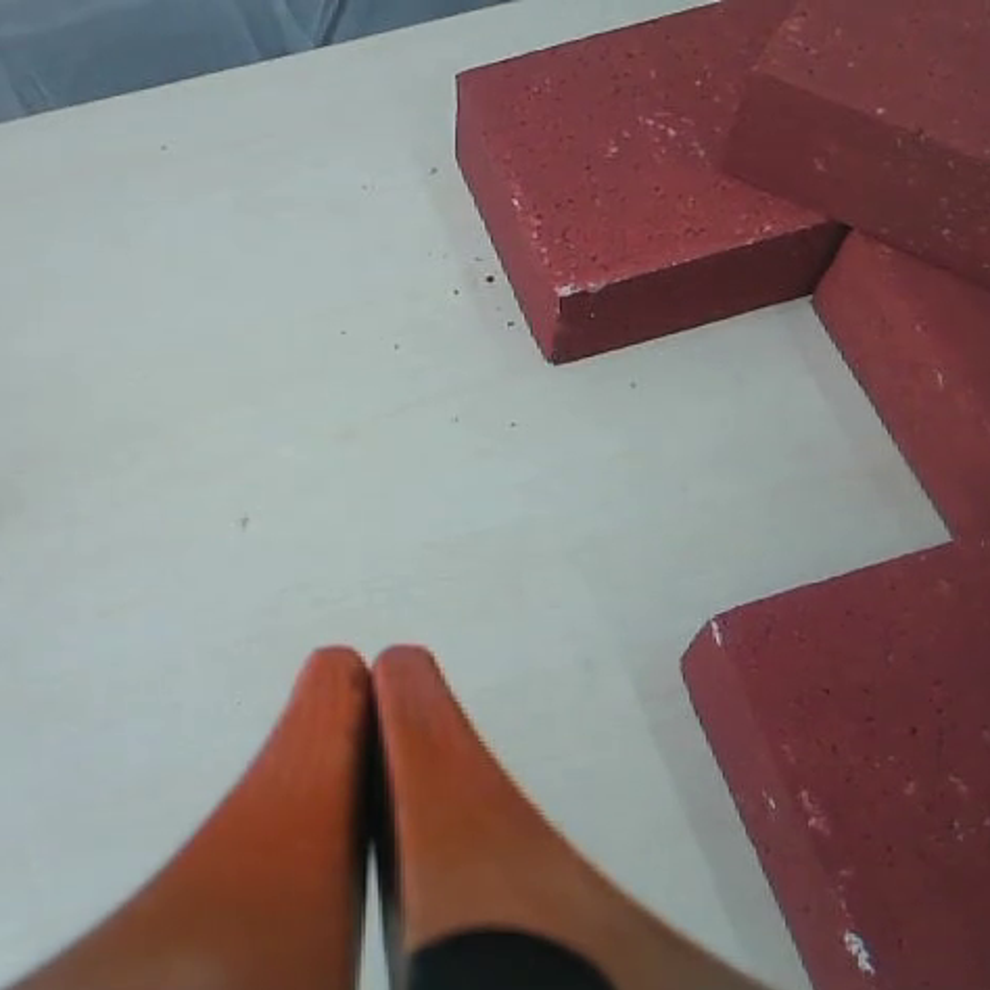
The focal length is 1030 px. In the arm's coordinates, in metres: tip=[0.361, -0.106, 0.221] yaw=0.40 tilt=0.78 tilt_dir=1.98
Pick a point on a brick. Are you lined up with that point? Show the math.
Brick: pixel (627, 241)
Going straight down, the gripper lands at: (373, 852)
Offset right in the picture: about 0.094 m
Offset up in the picture: about 0.205 m
Picture right, in the arm's axes = (cos(yaw), sin(yaw)) = (cos(0.40), sin(0.40)) = (0.921, 0.389)
Picture up, in the arm's axes = (-sin(yaw), cos(yaw)) = (-0.389, 0.921)
Move = offset right * picture right + offset up * picture up = 0.094 * (0.921, 0.389) + 0.205 * (-0.389, 0.921) = (0.007, 0.225) m
Target = tip + move = (0.361, -0.106) + (0.007, 0.225) = (0.368, 0.119) m
Distance to move = sqrt(0.007^2 + 0.225^2) = 0.225 m
Lined up (within 0.02 m)? 0.225 >= 0.02, so no
